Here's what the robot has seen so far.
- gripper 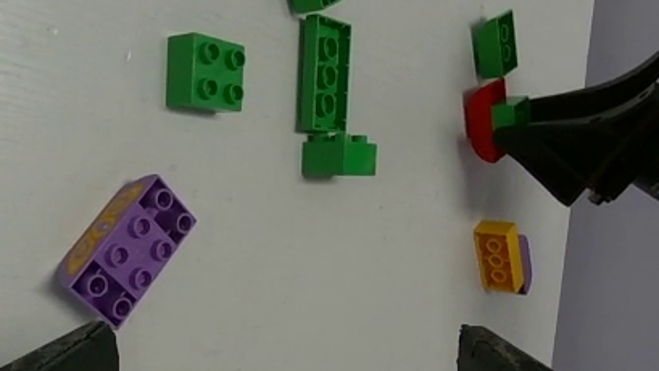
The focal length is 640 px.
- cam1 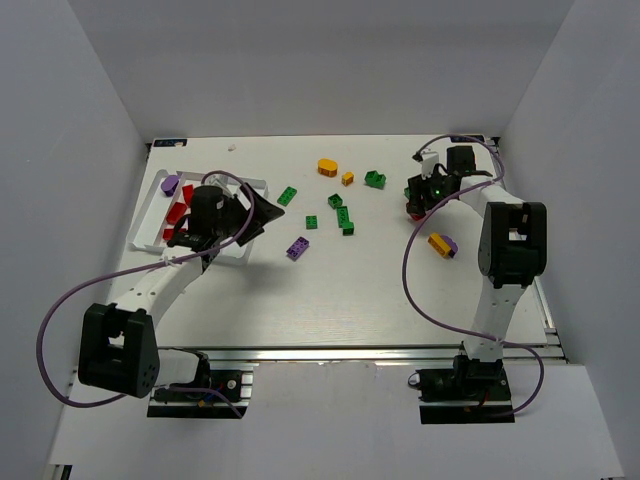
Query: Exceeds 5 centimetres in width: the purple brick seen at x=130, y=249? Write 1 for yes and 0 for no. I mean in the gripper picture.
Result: 0
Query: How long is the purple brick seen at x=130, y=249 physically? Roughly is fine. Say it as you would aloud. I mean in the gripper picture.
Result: Six centimetres
